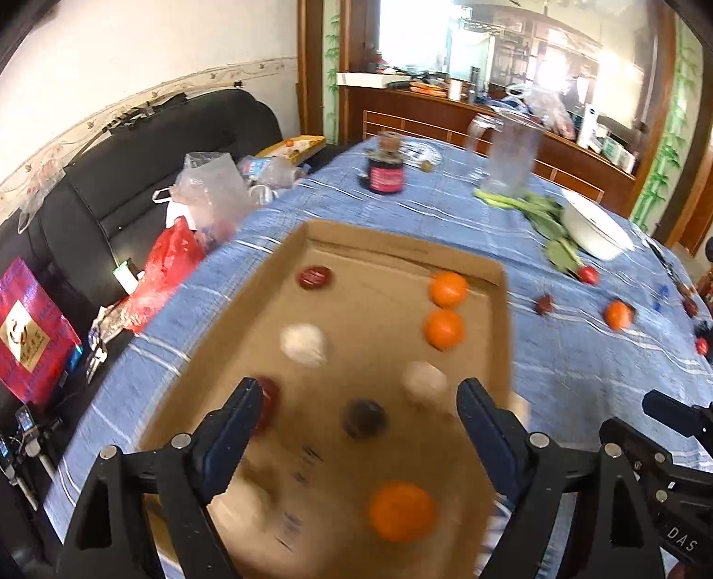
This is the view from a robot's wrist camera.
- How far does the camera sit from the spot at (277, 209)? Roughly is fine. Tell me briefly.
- 0.35 m, roughly.
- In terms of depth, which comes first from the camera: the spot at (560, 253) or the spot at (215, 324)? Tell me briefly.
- The spot at (215, 324) is nearer.
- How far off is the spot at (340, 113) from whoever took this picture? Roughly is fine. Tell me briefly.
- Its depth is about 1.13 m.
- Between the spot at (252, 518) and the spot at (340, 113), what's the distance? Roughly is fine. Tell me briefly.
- My estimate is 1.39 m.
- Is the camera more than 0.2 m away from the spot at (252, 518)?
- no
